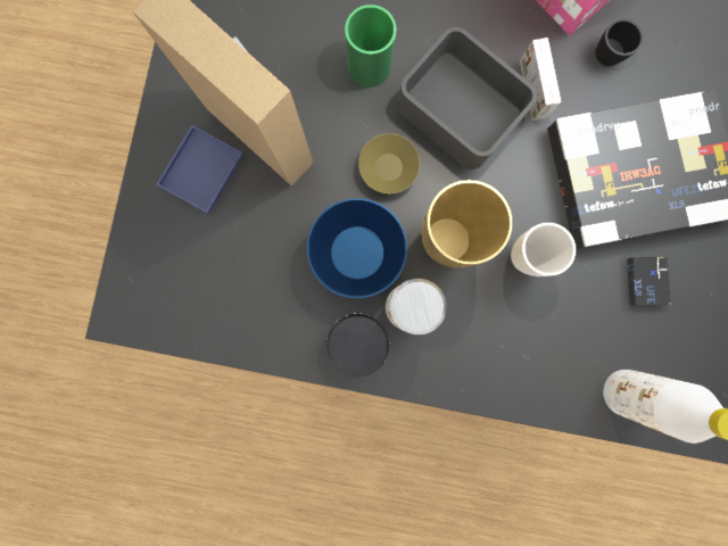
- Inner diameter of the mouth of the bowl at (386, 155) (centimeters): 8.4
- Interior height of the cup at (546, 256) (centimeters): 8.7
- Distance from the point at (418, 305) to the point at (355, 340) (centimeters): 12.3
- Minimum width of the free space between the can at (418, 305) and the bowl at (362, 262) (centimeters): 0.7
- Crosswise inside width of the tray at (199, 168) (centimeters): 7.8
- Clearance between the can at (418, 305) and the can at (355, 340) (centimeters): 1.3
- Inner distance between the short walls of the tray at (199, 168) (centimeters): 9.5
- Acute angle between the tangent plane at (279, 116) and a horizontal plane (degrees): 90
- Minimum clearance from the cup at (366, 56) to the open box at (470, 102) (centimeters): 3.3
